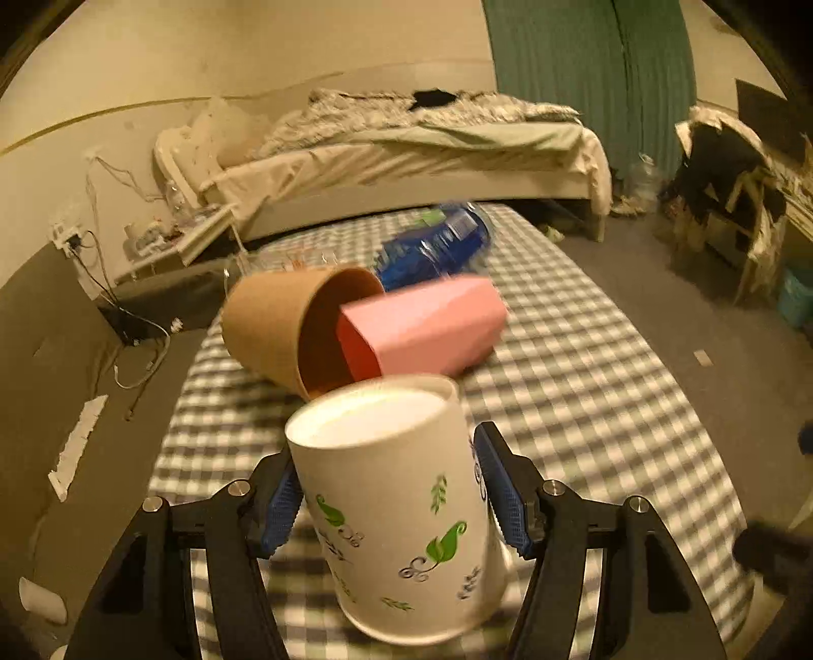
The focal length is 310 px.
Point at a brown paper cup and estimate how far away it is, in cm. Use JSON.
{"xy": [280, 319], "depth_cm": 15.1}
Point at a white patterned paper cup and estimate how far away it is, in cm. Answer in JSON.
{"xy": [382, 452], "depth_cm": 6.7}
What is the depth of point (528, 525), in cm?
6.2
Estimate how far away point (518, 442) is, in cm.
16.0
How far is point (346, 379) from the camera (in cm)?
19.9
